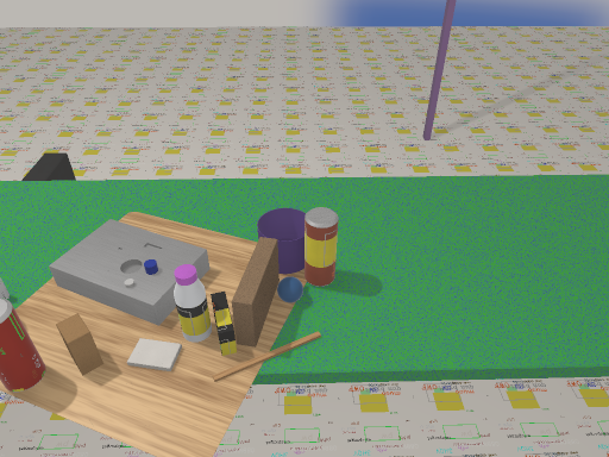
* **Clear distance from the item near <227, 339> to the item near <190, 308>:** 0.7 cm
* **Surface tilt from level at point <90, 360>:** 90 deg
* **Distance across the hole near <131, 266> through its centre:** 3.5 cm
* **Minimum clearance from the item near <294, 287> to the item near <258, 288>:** 0.7 cm
